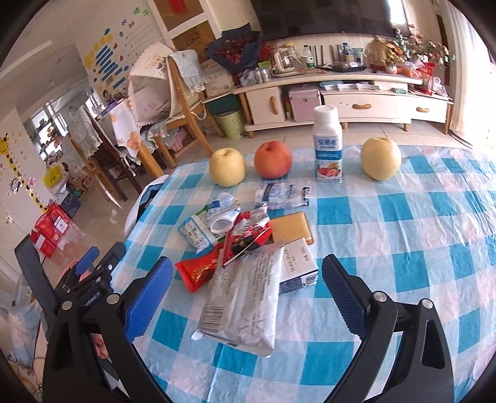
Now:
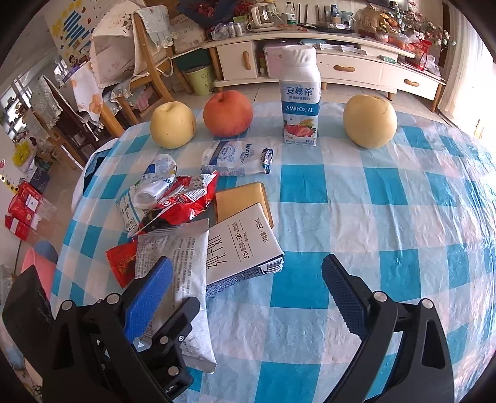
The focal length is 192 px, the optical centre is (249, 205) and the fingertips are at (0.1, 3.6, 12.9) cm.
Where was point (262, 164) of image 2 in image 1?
[304, 198]
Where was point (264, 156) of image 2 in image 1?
[304, 192]
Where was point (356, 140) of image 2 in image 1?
[371, 175]
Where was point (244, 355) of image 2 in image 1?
[294, 337]
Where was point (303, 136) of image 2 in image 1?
[331, 176]
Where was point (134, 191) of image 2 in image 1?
[200, 219]
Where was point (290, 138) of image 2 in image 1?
[321, 177]
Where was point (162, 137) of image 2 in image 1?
[221, 177]
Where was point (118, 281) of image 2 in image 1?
[187, 286]
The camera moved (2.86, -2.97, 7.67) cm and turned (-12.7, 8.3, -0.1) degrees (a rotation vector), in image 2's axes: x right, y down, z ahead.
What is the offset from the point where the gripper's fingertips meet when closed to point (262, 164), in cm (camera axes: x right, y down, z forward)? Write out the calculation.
In image 1: (304, 198)
Lens distortion: too large to triangulate
Depth ≈ 21.9 cm
Right of the camera = (x − centre x) × depth ÷ focal length = (262 − 249) × 21.9 ÷ 192 = 1.5 cm
Down from the camera = (y − centre y) × depth ÷ focal length = (164 − 205) × 21.9 ÷ 192 = -4.7 cm
Offset = (right, down, depth) − fingertips = (1.5, -4.7, 21.9) − (0.1, 3.6, 12.9) = (1.4, -8.3, 9.0) cm
Would closing now pinch that exact spot? no
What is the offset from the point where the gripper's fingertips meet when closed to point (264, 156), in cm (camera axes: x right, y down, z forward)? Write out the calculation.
In image 1: (304, 192)
Lens distortion: too large to triangulate
Depth ≈ 22.3 cm
Right of the camera ≈ 1.8 cm
Down from the camera ≈ -5.9 cm
Offset = (right, down, depth) − fingertips = (1.8, -5.9, 22.3) − (0.1, 3.6, 12.9) = (1.7, -9.5, 9.4) cm
Would closing now pinch that exact spot? no
